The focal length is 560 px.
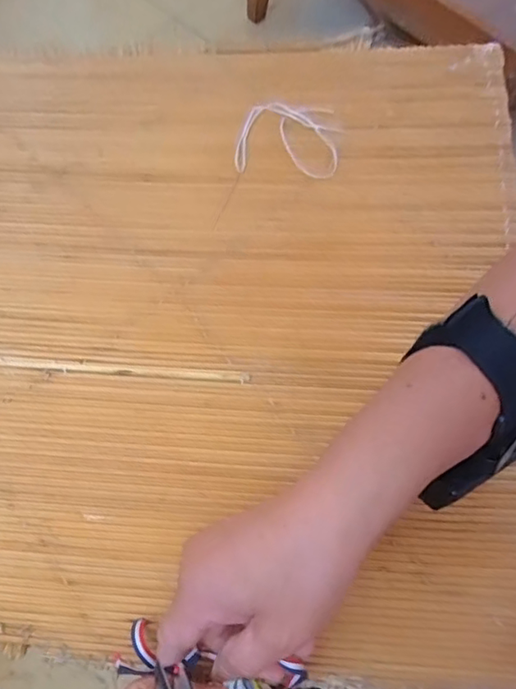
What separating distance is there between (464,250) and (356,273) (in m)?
0.081

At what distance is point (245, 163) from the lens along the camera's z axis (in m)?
0.477

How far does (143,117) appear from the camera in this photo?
1.667ft

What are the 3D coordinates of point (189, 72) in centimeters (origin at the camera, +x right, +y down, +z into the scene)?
(-6.6, -21.3, 53.5)

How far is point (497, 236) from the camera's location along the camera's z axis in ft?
1.488

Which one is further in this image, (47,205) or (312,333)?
(47,205)

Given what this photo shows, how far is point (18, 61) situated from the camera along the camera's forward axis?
21.20 inches

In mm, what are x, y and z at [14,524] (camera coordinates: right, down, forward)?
(-154, 116, 314)

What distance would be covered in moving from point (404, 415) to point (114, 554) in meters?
0.186

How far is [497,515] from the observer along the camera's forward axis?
1.118 ft

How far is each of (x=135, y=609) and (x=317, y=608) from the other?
0.415ft

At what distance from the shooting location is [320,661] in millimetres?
284

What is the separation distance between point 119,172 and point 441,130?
256 mm

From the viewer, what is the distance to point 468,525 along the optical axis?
13.25 inches

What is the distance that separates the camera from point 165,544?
12.43 inches

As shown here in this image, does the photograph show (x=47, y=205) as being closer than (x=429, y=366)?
No

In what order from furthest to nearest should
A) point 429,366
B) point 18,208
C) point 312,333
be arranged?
point 18,208 > point 312,333 > point 429,366

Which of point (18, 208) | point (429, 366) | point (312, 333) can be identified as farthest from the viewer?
point (18, 208)

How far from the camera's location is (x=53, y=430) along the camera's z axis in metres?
0.353

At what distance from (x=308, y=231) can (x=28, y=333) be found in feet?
0.722

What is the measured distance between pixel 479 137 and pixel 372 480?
1.157ft

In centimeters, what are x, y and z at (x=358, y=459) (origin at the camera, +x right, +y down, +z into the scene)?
(4.3, 5.7, 24.8)

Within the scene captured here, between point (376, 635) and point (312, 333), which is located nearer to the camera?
point (376, 635)
